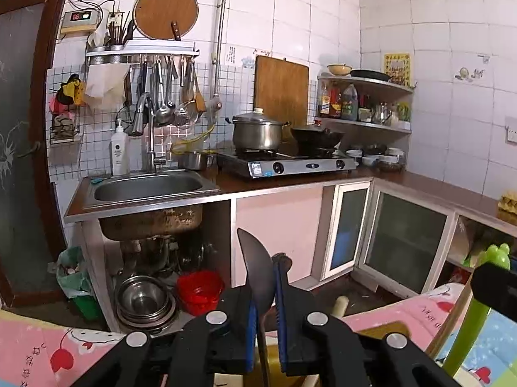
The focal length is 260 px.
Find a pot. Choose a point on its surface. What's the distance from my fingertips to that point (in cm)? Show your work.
Where the fingertips would meet: at (265, 273), depth: about 13.1 cm
Pot: at (255, 132), depth: about 114.6 cm
Ahead = object depth - fingertip depth = 114.6 - 13.1 = 101.5 cm
Right of the fingertips: about -4.6 cm
Down from the fingertips: about -37.5 cm
Total distance = sqrt(ahead^2 + right^2 + down^2) = sqrt(101.5^2 + (-4.6)^2 + (-37.5)^2) = 108.3 cm
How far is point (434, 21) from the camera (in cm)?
123.1
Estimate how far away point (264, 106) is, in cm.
152.4
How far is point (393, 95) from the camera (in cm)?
166.2
